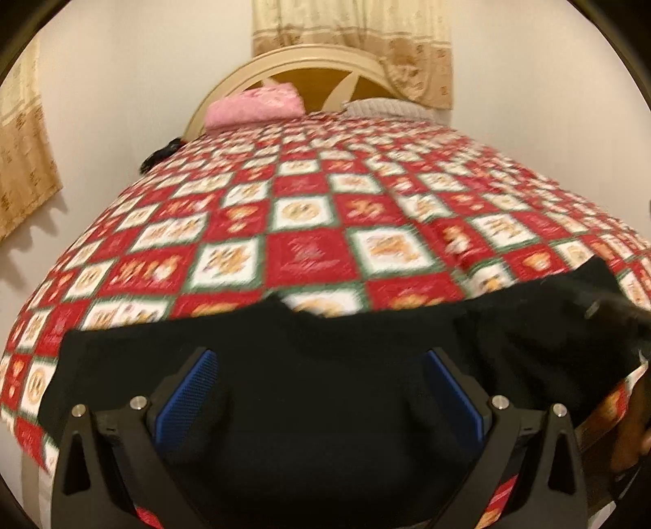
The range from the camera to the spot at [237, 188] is 0.435 m.
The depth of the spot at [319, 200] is 0.369 m.
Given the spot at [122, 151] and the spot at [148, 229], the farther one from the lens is the spot at [122, 151].
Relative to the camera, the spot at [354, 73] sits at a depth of 1.288 m.
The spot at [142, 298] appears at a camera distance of 0.234 m.
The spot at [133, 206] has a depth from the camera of 0.455 m.
